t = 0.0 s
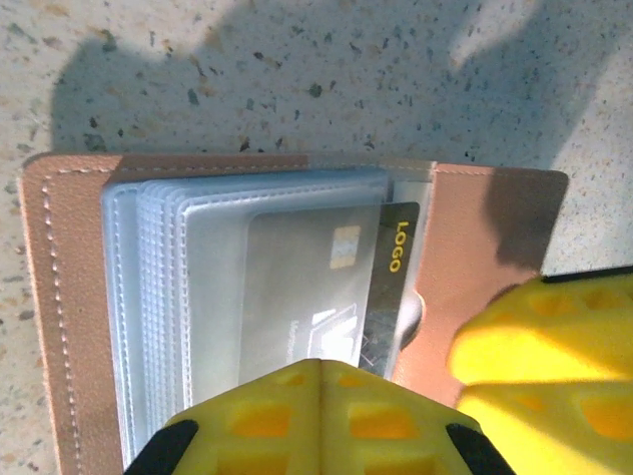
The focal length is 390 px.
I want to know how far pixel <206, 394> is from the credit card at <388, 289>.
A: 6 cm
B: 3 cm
A
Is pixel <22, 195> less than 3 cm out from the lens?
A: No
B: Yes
A
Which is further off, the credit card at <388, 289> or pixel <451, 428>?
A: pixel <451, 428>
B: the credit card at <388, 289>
B
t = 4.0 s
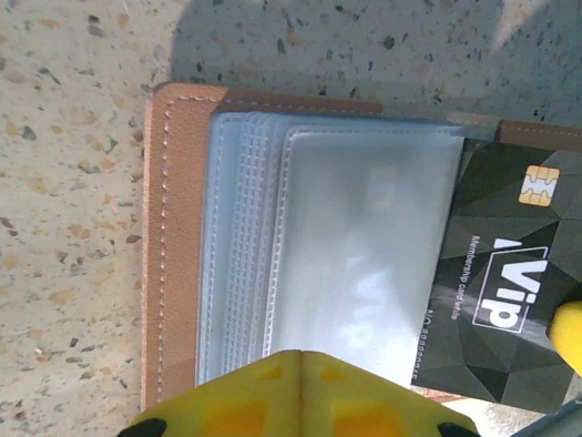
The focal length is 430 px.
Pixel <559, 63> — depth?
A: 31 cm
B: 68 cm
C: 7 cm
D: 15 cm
D
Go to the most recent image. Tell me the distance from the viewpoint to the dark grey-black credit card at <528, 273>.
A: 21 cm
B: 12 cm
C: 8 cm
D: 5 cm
B
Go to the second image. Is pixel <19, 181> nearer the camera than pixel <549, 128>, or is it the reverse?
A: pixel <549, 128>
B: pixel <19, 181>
B
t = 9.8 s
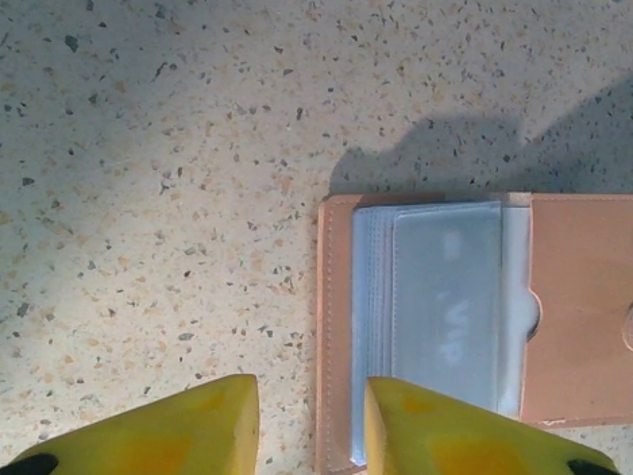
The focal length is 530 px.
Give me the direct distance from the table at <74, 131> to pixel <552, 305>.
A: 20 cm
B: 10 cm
A
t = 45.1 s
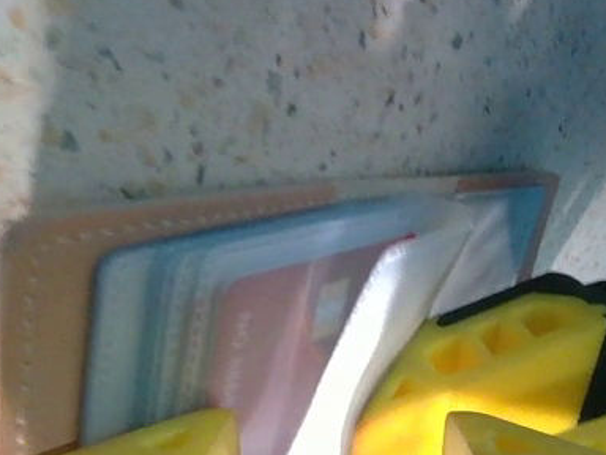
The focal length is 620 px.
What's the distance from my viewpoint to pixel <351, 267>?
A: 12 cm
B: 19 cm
A
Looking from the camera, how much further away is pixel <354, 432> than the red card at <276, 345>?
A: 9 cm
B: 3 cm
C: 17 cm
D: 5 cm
B
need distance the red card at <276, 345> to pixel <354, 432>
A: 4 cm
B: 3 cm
A
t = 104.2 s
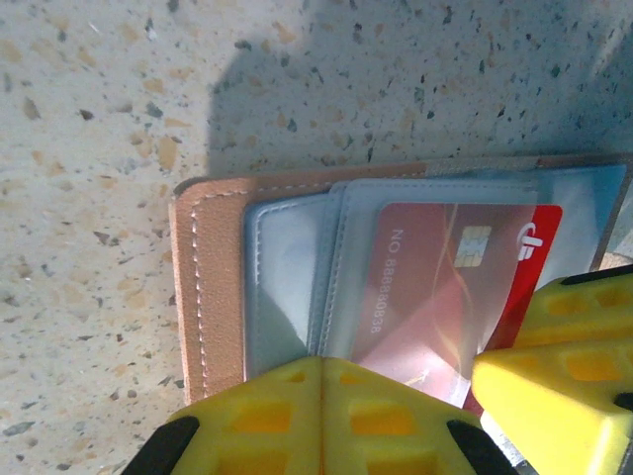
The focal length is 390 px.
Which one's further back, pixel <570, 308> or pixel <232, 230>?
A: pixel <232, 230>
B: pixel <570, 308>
B
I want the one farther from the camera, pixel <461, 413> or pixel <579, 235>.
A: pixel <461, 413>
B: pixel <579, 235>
B
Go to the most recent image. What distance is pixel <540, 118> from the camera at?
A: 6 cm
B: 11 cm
B
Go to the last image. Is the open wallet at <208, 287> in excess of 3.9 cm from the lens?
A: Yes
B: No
A
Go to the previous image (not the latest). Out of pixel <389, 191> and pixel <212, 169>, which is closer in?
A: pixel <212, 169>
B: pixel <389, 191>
A
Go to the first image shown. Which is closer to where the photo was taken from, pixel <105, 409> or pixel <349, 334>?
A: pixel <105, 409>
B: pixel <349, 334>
A
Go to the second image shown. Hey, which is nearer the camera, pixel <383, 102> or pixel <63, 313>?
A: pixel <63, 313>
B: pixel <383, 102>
A
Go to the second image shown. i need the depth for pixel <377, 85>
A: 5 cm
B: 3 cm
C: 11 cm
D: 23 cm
C
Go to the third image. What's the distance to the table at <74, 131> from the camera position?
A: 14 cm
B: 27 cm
A
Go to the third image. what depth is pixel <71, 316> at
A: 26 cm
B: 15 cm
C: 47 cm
B
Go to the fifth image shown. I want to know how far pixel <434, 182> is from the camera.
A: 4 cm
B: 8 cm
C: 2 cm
B
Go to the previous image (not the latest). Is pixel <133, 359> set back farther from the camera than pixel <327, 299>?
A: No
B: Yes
A
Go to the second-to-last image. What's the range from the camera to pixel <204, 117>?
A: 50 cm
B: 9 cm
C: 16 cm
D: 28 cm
B
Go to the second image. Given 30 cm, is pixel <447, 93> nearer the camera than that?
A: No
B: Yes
B
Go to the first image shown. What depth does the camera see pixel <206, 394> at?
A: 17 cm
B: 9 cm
B
